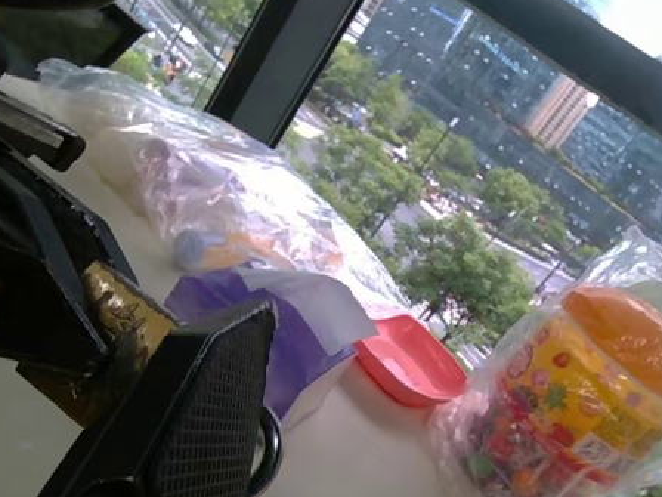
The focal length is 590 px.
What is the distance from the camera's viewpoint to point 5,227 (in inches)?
4.03

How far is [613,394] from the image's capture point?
14.44 inches

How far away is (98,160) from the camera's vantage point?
1.744ft

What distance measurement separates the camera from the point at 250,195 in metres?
0.514

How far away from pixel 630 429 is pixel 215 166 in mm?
385

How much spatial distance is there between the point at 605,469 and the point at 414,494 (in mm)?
134

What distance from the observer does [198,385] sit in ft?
0.227

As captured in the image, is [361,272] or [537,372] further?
[361,272]

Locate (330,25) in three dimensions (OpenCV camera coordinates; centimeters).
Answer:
(0.1, -33.4, 90.3)

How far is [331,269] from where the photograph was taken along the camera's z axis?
51.9 centimetres

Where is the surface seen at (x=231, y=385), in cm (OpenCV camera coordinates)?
(-1.3, 1.8, 7.8)

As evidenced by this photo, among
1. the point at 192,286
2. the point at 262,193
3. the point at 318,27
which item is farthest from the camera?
the point at 318,27

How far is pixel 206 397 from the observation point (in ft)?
0.232

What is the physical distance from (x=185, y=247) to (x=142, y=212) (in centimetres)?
6.4

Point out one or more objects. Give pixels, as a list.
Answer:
- silvery shackle (266, 453)

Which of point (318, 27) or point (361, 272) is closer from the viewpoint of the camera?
point (361, 272)

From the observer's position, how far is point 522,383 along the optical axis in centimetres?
41.7

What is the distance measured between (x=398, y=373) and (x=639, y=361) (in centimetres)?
21.6
